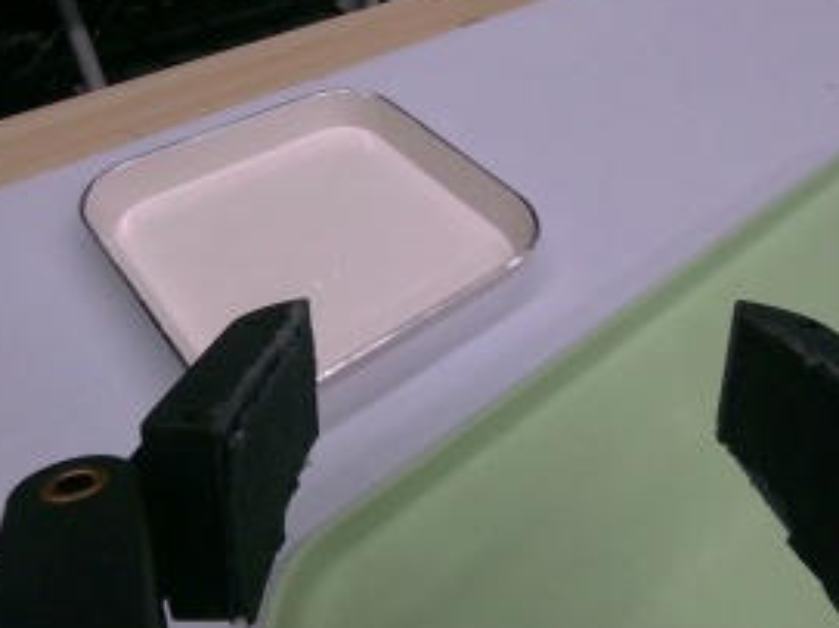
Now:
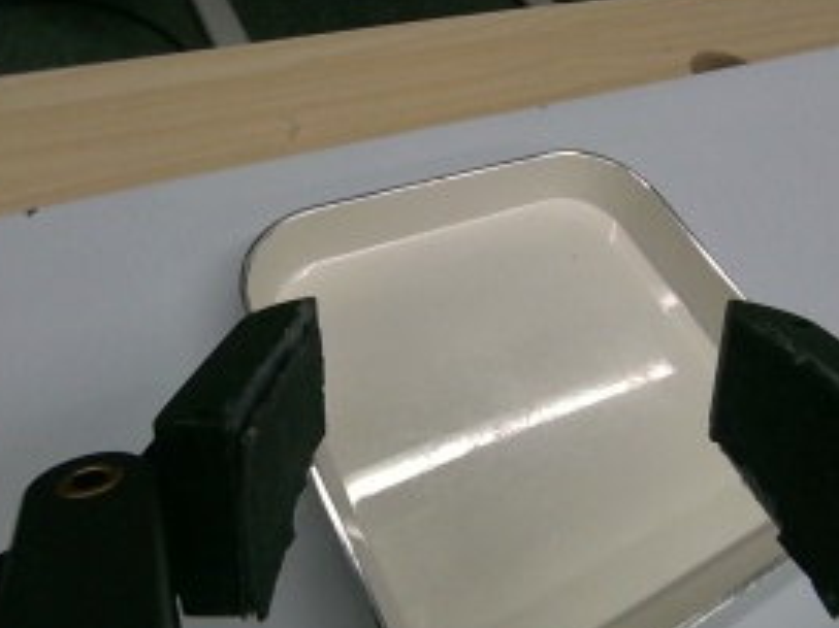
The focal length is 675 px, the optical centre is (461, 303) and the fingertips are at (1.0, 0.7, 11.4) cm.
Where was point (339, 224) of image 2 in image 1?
[148, 172]
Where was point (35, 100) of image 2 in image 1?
out of view
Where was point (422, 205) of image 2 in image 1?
[216, 149]
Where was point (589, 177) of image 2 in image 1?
[350, 107]
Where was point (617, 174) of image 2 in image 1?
[372, 101]
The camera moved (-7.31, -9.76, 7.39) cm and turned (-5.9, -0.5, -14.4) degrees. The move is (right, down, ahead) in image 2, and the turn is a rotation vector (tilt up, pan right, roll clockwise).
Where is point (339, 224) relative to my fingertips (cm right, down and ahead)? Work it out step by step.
Match in image 1: (148, 172)
Lens distortion: small
Corrected for the turn = (148, 172) rotated by (5.9, 0.5, 14.4) degrees = (198, 23)
Shift in y = 23 - 224 = -201 px
Pixels from centre = 23 - 303 = -280 px
Depth = (focal length · move down - pixels from centre · move ahead) / shift = (675 · (-9.76) - (-280) · 7.39) / (-201) = (-6588 - (-2069.2)) / (-201) = -4518.8 / (-201) = 22.5 cm
Right of the camera = (x - centre x) · depth / focal length = (339 - 461) · 22.5 / 675 = -4.1 cm
Down from the camera = (y - centre y) · depth / focal length = (224 - 303) · 22.5 / 675 = -2.6 cm
Offset = (right, down, depth) - fingertips = (-4.1, -2.6, 22.5) - (1.0, 0.7, 11.4) = (-5.1, -3.3, 11.1) cm
Between the fingers? no
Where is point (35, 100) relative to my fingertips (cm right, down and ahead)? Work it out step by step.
Match in image 1: out of view, so can't triangulate
Estimated depth ≈ 27.0 cm
Right of the camera ≈ -17.3 cm
Down from the camera ≈ -8.2 cm
Offset = (right, down, depth) - fingertips = (-17.3, -8.2, 27.0) - (1.0, 0.7, 11.4) = (-18.3, -8.9, 15.6) cm
Between the fingers? no
